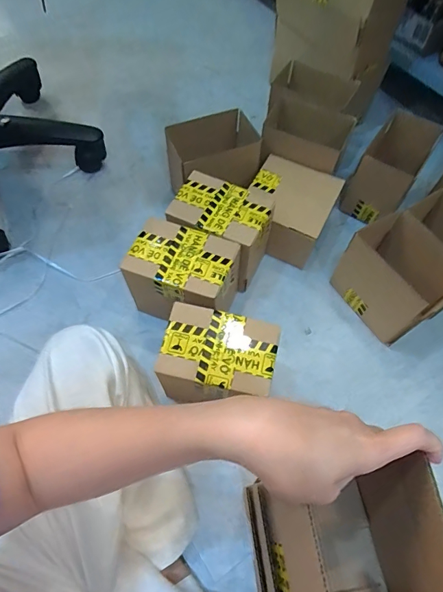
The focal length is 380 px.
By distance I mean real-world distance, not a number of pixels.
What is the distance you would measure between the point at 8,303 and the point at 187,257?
363 mm

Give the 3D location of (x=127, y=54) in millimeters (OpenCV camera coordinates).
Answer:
(-264, -676, 1071)

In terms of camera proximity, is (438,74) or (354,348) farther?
(438,74)

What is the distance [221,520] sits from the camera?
540mm

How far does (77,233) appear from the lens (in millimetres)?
768

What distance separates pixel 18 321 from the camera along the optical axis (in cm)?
67.6

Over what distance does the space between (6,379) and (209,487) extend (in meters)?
0.385

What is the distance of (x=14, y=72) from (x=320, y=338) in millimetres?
872

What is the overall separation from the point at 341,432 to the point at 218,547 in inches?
15.68

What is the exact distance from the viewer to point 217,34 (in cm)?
108.1

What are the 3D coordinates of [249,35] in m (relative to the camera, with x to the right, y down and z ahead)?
(0.078, -0.717, 1.053)

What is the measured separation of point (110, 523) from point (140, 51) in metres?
1.157

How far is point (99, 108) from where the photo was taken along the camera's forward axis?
90.9 centimetres

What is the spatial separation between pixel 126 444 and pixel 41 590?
26.5cm

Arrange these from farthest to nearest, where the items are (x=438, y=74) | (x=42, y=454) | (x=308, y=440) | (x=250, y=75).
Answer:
(x=250, y=75) → (x=438, y=74) → (x=42, y=454) → (x=308, y=440)

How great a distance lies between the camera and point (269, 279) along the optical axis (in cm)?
73.4

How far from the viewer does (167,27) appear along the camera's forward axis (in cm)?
114.4

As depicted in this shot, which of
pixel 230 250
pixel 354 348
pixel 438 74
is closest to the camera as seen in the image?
pixel 230 250

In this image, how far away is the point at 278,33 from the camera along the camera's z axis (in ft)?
2.826

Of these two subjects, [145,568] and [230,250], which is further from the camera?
[230,250]

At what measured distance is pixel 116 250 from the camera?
75.5 cm

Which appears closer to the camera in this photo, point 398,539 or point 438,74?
point 398,539

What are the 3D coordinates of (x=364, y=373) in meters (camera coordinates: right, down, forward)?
(0.246, 0.134, 0.658)
